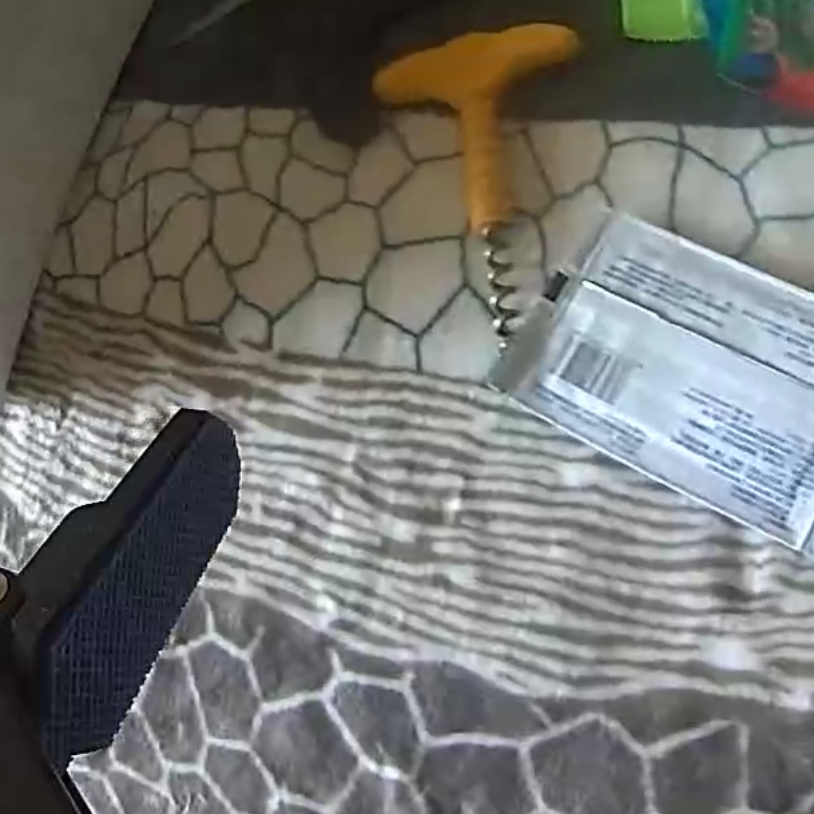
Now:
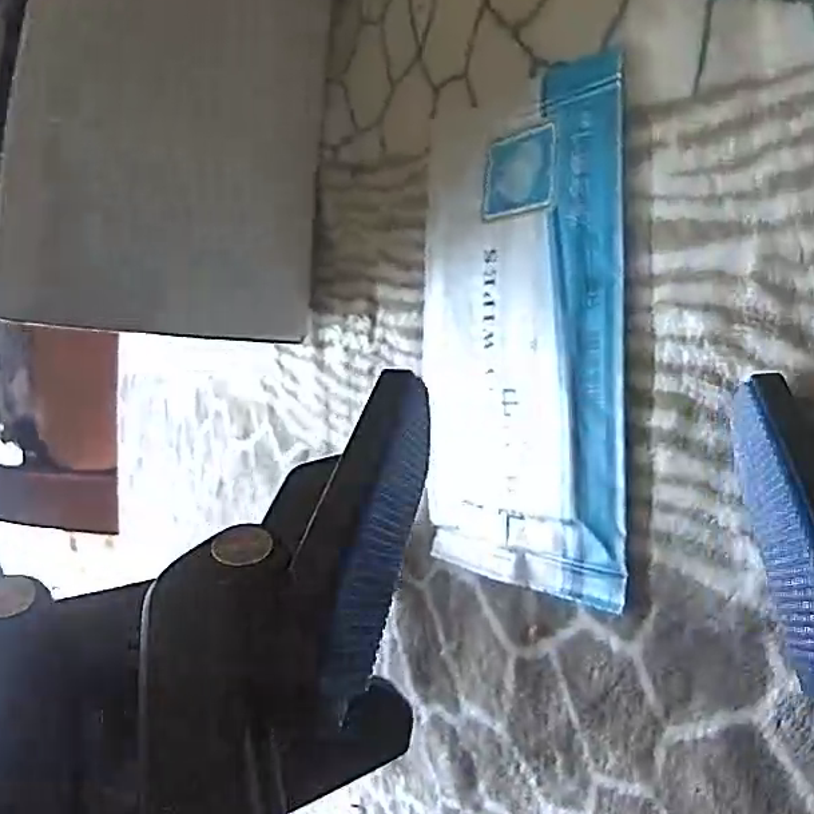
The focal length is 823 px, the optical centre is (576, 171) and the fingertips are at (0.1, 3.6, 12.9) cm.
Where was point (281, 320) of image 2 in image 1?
out of view
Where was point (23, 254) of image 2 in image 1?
out of view
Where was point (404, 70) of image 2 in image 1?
[129, 251]
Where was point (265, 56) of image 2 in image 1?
[29, 192]
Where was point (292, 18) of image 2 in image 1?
[52, 167]
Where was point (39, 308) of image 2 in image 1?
out of view
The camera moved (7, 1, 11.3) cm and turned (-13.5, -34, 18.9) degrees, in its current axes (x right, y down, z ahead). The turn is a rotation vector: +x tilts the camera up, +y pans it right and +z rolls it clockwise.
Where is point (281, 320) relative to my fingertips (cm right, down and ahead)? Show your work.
Match in image 1: out of view, so can't triangulate
Depth by eye ≈ 23.8 cm
Right of the camera ≈ -9.0 cm
Down from the camera ≈ 4.6 cm
From the fingertips = (right, down, depth) - fingertips = (-9.0, 4.6, 23.8) - (0.1, 3.6, 12.9) = (-9.1, 1.0, 10.9) cm
Is that point where the fingertips would close? no
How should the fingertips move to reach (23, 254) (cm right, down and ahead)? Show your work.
Match in image 1: out of view, so can't triangulate
Depth by eye ≈ 18.6 cm
Right of the camera ≈ -15.0 cm
Down from the camera ≈ 2.3 cm
From the fingertips = (right, down, depth) - fingertips = (-15.0, 2.3, 18.6) - (0.1, 3.6, 12.9) = (-15.1, -1.3, 5.7) cm
Is that point where the fingertips would close? no
